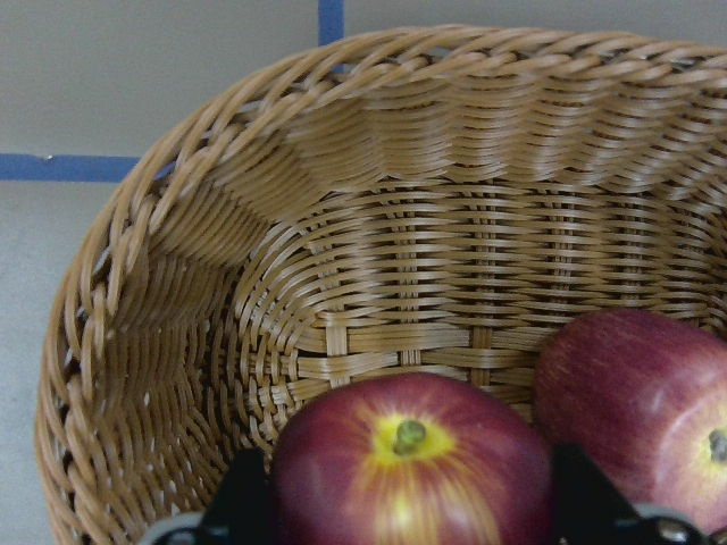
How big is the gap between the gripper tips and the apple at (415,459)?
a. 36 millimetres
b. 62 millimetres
a
